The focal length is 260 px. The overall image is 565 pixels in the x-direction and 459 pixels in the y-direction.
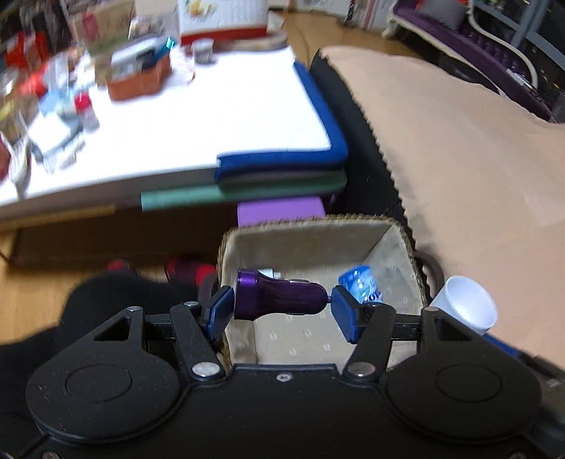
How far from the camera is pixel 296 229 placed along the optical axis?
0.978 feet

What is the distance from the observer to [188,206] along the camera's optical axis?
1.301 feet

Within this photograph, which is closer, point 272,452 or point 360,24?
point 272,452

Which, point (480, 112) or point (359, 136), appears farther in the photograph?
point (480, 112)

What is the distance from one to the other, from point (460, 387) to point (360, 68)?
1.789 feet

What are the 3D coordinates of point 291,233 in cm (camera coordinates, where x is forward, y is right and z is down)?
(30.0, 0.7, 0.3)

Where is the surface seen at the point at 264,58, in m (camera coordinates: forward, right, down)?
(0.572, -0.054, -0.440)

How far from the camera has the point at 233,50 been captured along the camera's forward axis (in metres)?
0.576

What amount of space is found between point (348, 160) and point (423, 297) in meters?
0.260

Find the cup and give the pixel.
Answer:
(466,304)

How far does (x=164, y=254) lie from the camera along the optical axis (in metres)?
0.580

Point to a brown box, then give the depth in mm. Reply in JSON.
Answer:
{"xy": [138, 81], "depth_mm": 414}

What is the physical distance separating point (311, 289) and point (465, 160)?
345 mm

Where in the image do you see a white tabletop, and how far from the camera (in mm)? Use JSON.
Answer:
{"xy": [212, 113], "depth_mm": 430}

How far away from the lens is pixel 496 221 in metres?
0.264

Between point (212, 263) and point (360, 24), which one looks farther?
point (360, 24)

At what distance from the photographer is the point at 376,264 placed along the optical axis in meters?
0.339

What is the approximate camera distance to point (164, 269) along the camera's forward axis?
22.10 inches

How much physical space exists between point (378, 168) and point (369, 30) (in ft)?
7.496

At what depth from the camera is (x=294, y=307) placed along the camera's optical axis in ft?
0.436

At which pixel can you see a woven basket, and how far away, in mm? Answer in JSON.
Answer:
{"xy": [411, 247], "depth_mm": 304}

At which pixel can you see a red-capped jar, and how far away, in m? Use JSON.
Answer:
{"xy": [87, 111], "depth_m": 0.352}
